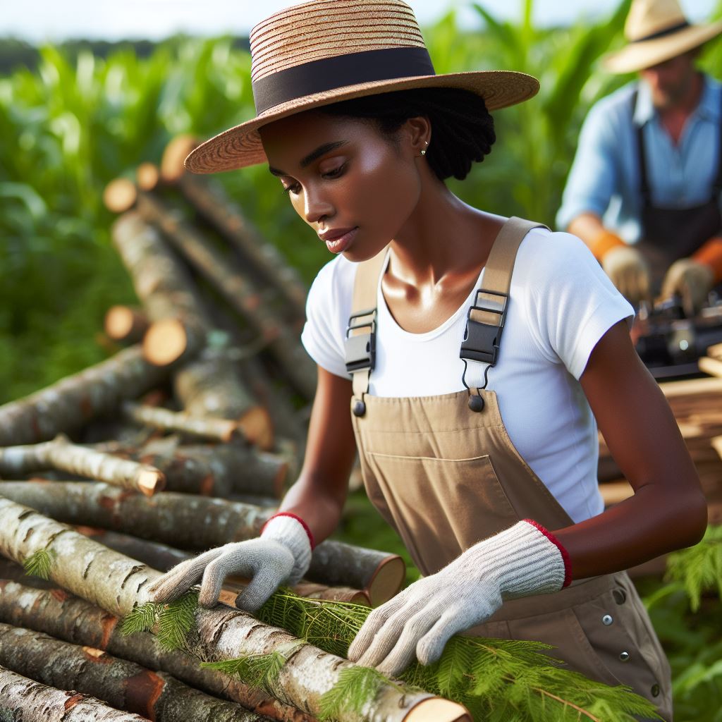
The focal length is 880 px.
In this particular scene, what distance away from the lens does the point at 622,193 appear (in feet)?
15.5

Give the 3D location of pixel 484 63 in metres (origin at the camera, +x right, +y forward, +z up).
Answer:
(1.18, 8.44, 2.86)

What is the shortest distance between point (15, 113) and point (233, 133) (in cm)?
628

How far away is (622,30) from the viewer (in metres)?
6.91

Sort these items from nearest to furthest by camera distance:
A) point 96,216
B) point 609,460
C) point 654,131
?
point 609,460 → point 654,131 → point 96,216

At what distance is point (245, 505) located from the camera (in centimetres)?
265

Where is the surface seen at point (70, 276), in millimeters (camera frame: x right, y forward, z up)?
(-2241, 6762, 655)

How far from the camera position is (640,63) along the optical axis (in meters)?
4.45

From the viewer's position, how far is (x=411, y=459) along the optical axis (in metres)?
1.91

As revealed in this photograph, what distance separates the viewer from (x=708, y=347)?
3.49m

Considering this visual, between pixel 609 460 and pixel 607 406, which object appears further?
pixel 609 460

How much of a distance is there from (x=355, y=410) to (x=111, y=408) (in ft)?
9.20

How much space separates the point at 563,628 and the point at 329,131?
1.16 meters

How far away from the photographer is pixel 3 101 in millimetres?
7441

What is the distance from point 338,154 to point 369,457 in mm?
694

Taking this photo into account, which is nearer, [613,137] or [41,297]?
[613,137]

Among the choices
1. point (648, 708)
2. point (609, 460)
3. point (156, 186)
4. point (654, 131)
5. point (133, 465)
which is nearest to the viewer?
point (648, 708)

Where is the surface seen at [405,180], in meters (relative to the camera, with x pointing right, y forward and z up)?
(0.09, 1.82, 0.38)

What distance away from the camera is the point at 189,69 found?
8.54 meters

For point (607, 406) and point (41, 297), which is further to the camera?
point (41, 297)

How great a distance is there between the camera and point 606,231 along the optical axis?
14.3 ft

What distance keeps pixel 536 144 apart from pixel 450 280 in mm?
5926

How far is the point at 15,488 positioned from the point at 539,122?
5.96 metres
